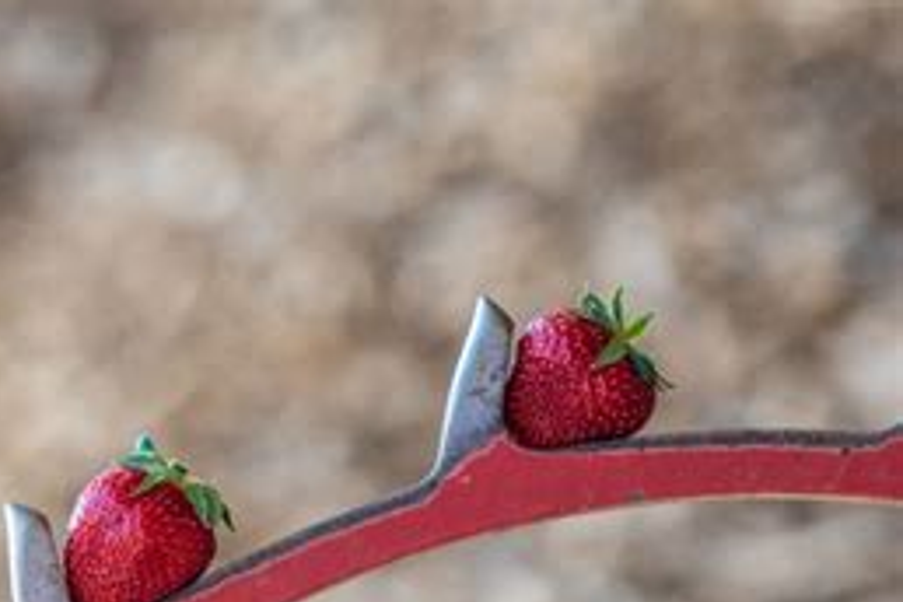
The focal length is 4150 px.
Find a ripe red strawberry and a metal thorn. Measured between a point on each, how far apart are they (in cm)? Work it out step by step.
Ripe red strawberry: at (138, 537), depth ≈ 86.0 cm
Metal thorn: at (477, 386), depth ≈ 87.2 cm
Difference across the image ≈ 7.8 cm
Depth difference = 87.2 - 86.0 = 1.2 cm
Total distance = √(difference across the image² + depth difference²) = √(7.8² + 1.2²) = 7.9 cm
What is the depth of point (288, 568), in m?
0.861
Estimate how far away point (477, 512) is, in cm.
87.1
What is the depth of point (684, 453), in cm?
87.0
